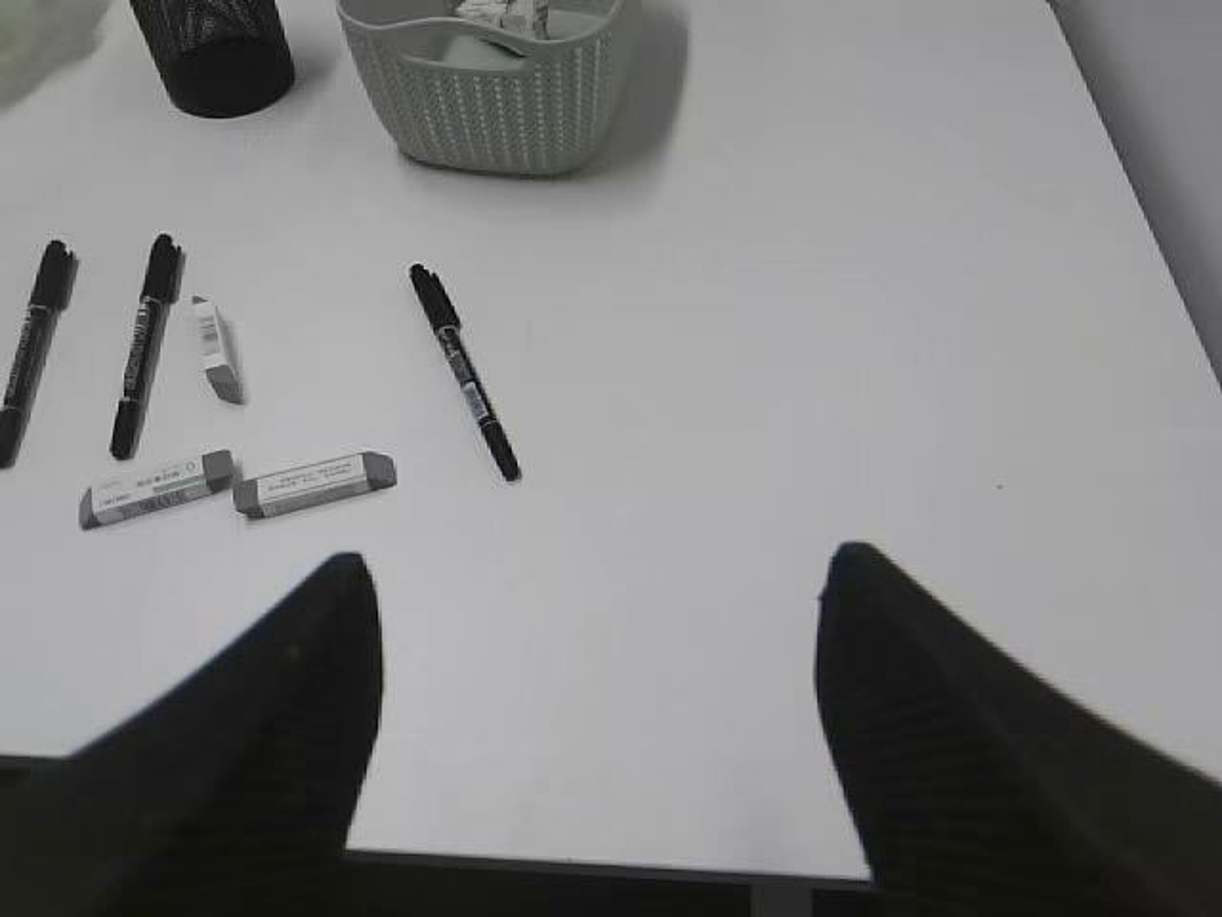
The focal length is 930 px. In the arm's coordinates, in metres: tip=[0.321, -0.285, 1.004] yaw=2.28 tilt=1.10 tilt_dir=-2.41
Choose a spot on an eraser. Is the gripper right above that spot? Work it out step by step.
Eraser: at (312, 486)
Where the gripper would land: below the image
Gap right in the image ≈ -0.127 m
Gap up in the image ≈ 0.170 m
Image right, in the arm's axes = (cos(yaw), sin(yaw)) = (cos(2.28), sin(2.28)) = (-0.651, 0.759)
Image up, in the arm's axes = (-sin(yaw), cos(yaw)) = (-0.759, -0.651)
Move = gap right × image right + gap up × image up = -0.127 × (-0.651, 0.759) + 0.170 × (-0.759, -0.651) = (-0.046, -0.207) m
Target = tip + move = (0.321, -0.285) + (-0.046, -0.207) = (0.275, -0.492) m
Length of the move = √((-0.046)² + (-0.207)²) = 0.212 m
Lined up (within 0.02 m)? 0.212 ≥ 0.02, so no
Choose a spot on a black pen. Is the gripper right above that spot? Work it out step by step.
Black pen: at (440, 310)
Where the gripper would land: below the image
Gap right in the image ≈ -0.083 m
Gap up in the image ≈ 0.272 m
Image right, in the arm's axes = (cos(yaw), sin(yaw)) = (cos(2.28), sin(2.28)) = (-0.651, 0.759)
Image up, in the arm's axes = (-sin(yaw), cos(yaw)) = (-0.759, -0.651)
Move = gap right × image right + gap up × image up = -0.083 × (-0.651, 0.759) + 0.272 × (-0.759, -0.651) = (-0.152, -0.240) m
Target = tip + move = (0.321, -0.285) + (-0.152, -0.240) = (0.169, -0.525) m
Length of the move = √((-0.152)² + (-0.240)²) = 0.284 m
Lined up (within 0.02 m)? 0.284 ≥ 0.02, so no
